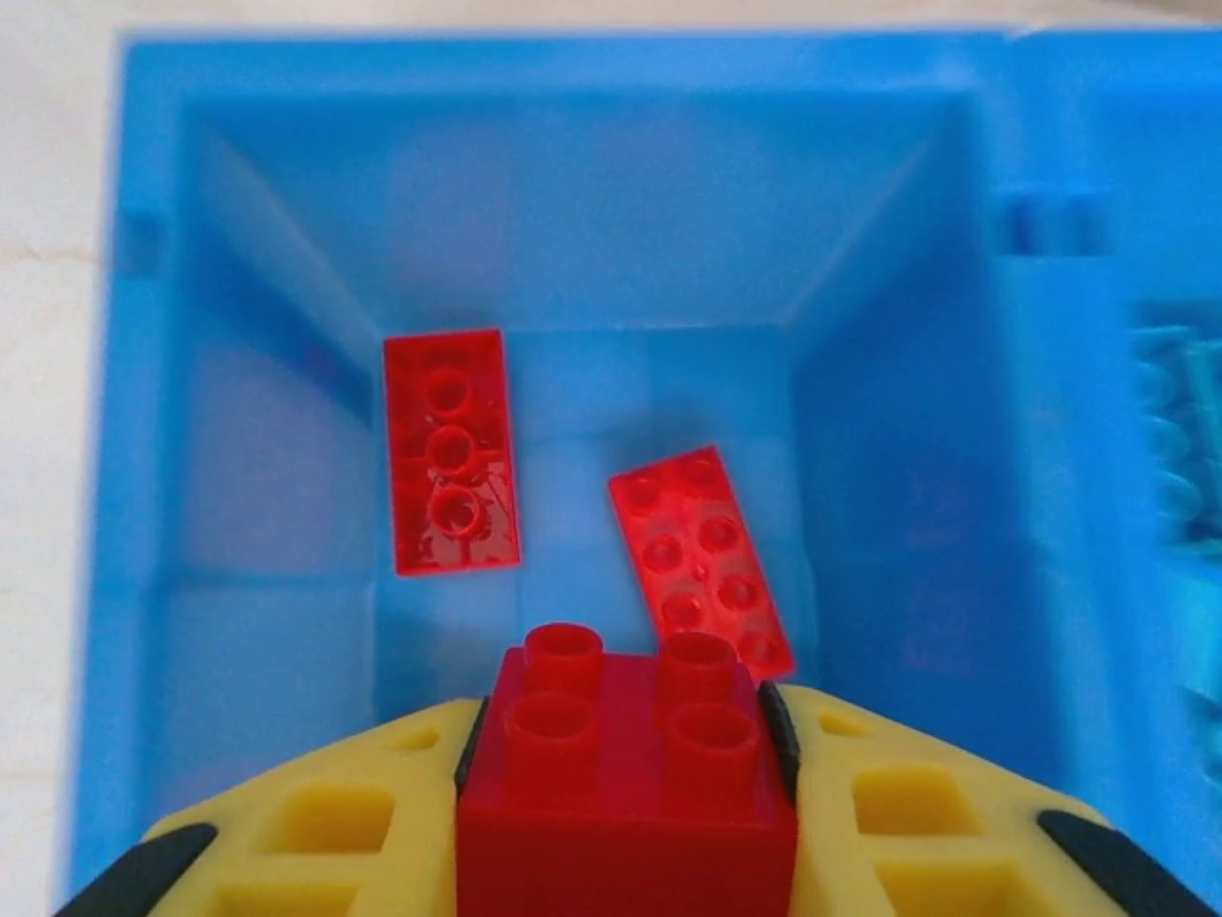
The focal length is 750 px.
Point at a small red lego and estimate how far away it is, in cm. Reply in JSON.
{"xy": [676, 507], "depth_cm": 20.1}
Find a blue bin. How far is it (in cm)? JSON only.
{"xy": [902, 268], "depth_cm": 15.3}
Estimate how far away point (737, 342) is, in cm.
22.6
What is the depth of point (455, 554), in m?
0.194
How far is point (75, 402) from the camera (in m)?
0.221
